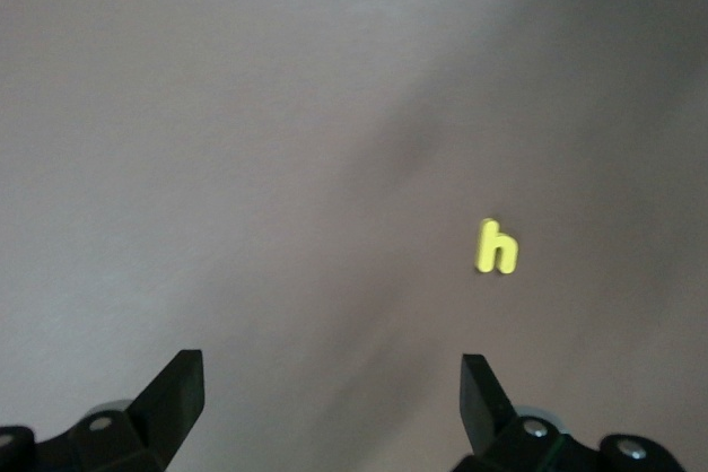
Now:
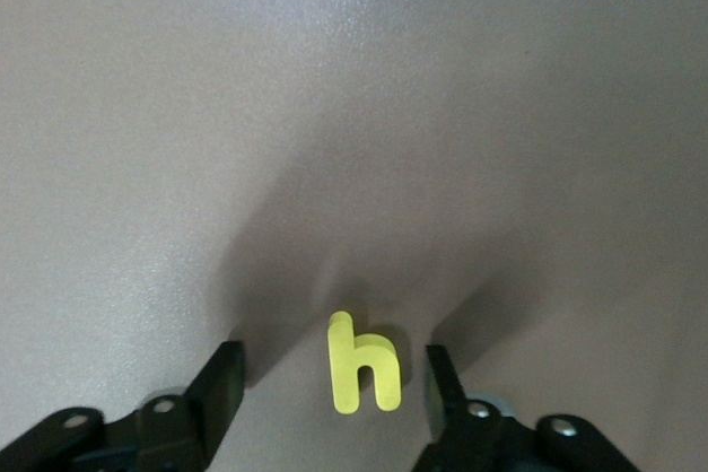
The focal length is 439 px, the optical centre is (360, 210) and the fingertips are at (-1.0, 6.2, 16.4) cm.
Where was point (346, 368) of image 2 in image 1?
[488, 246]
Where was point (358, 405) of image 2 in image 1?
[492, 268]
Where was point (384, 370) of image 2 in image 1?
[509, 250]
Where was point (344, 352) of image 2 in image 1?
[489, 239]
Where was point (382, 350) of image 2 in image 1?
[509, 240]
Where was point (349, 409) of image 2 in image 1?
[488, 269]
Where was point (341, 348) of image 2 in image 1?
[490, 235]
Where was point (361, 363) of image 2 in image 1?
[497, 245]
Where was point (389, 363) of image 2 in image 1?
[512, 246]
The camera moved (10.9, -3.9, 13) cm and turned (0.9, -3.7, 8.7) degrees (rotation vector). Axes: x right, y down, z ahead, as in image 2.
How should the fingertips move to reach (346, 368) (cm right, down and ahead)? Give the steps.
Match in image 1: (488, 246)
Lens distortion: small
With the camera's turn undone = (488, 246) rotated by (-0.9, 3.7, -8.7) degrees = (524, 231)
Parallax in x = 524 − 346 = 178 px
Pixels from centre = 524 − 360 = 164 px
Depth = (focal length × move right − pixels from centre × move ahead) ÷ parallax = (439 × 10.9 − 164 × 13) ÷ 178 = (4785.1 − 2132) ÷ 178 = 2653.1 ÷ 178 = 14.9 cm
Right of the camera = (x − centre x) × depth ÷ focal length = (346 − 360) × 14.9 ÷ 439 = -0.5 cm
Down from the camera = (y − centre y) × depth ÷ focal length = (368 − 210) × 14.9 ÷ 439 = 5.4 cm
From the fingertips = (right, down, depth) − fingertips = (-0.5, 5.4, 14.9) − (-1.0, 6.2, 16.4) = (0.5, -0.8, -1.5) cm
Between the fingers? yes
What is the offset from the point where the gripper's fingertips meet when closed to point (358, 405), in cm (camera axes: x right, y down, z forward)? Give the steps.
Match in image 1: (492, 268)
Lens distortion: small
With the camera's turn undone = (492, 268) rotated by (-0.9, 3.7, -8.7) degrees = (532, 253)
Parallax in x = 532 − 358 = 174 px
Pixels from centre = 532 − 360 = 172 px
Depth = (focal length × move right − pixels from centre × move ahead) ÷ parallax = (439 × 10.9 − 172 × 13) ÷ 174 = (4785.1 − 2236) ÷ 174 = 2549.1 ÷ 174 = 14.7 cm
Right of the camera = (x − centre x) × depth ÷ focal length = (358 − 360) × 14.7 ÷ 439 = -0.1 cm
Down from the camera = (y − centre y) × depth ÷ focal length = (405 − 210) × 14.7 ÷ 439 = 6.5 cm
From the fingertips = (right, down, depth) − fingertips = (-0.1, 6.5, 14.7) − (-1.0, 6.2, 16.4) = (0.9, 0.3, -1.7) cm
Between the fingers? yes
